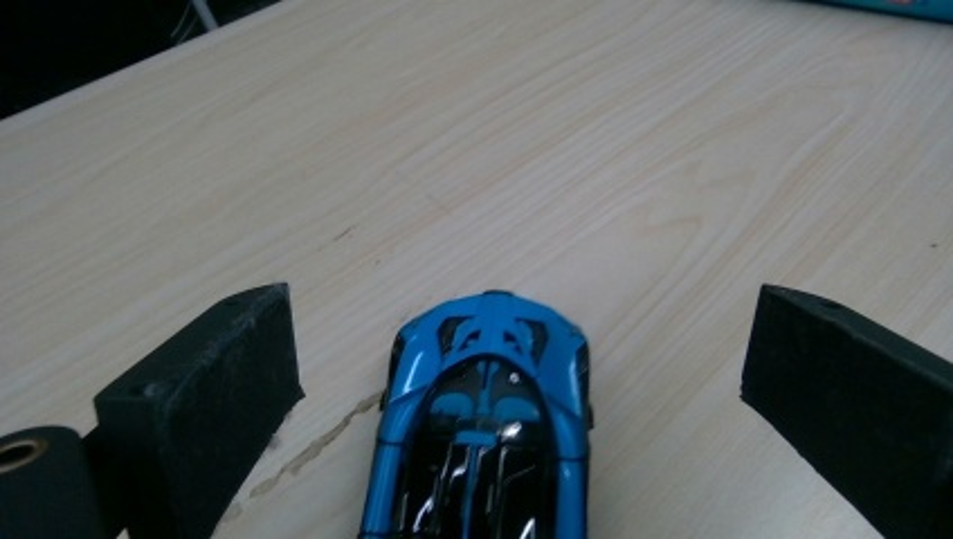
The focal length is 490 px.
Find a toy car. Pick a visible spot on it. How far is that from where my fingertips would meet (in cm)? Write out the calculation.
Where the fingertips would meet: pixel (518, 302), depth: about 11.4 cm
Toy car: pixel (484, 439), depth: about 13.9 cm
Forward = object depth - fingertip depth = 13.9 - 11.4 = 2.5 cm
Right of the fingertips: about -0.7 cm
Down from the fingertips: about 4.1 cm
Total distance = sqrt(forward^2 + right^2 + down^2) = sqrt(2.5^2 + (-0.7)^2 + 4.1^2) = 4.9 cm
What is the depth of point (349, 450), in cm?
17.2
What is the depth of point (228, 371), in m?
0.068
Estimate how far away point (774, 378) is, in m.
0.082
